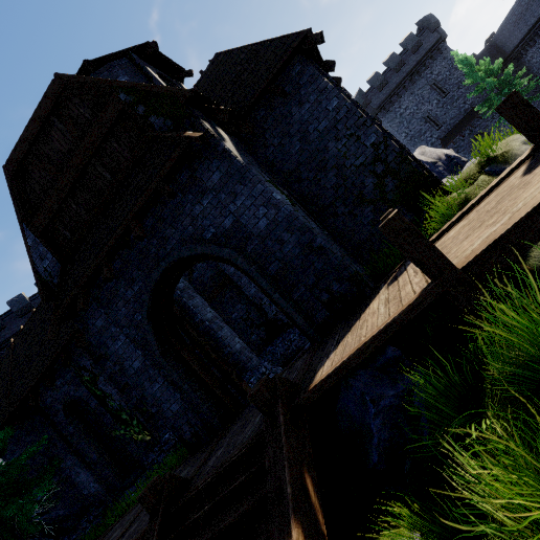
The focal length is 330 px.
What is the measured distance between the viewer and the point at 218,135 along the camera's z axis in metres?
7.46

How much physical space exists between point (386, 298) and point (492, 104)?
32126 mm

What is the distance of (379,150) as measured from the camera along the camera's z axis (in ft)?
29.5

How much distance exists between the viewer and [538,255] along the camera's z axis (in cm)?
553

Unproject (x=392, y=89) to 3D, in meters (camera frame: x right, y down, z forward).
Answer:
(14.06, -20.58, 36.02)

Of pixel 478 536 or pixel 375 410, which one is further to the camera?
pixel 375 410

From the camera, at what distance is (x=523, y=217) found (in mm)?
3518

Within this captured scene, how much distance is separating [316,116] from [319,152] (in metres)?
1.01

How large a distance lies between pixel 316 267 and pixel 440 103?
38.3 m

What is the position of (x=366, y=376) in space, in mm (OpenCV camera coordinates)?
(1459, 1563, 4962)

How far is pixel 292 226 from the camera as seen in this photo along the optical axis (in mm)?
7098

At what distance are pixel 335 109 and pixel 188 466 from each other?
9957 mm

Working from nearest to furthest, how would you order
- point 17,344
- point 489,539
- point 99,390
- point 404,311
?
1. point 489,539
2. point 404,311
3. point 99,390
4. point 17,344

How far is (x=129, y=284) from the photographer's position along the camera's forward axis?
8.83m

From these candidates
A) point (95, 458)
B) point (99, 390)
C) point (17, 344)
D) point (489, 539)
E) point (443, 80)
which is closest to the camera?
point (489, 539)

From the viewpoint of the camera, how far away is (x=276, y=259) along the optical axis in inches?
291

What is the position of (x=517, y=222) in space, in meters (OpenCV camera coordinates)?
(2.80, -0.54, 3.55)

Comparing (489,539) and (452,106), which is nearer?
(489,539)

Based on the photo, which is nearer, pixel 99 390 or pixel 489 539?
pixel 489 539

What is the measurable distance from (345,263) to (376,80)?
37494 mm

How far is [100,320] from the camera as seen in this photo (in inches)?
365

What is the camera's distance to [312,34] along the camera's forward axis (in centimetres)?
847

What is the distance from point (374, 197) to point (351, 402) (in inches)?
247
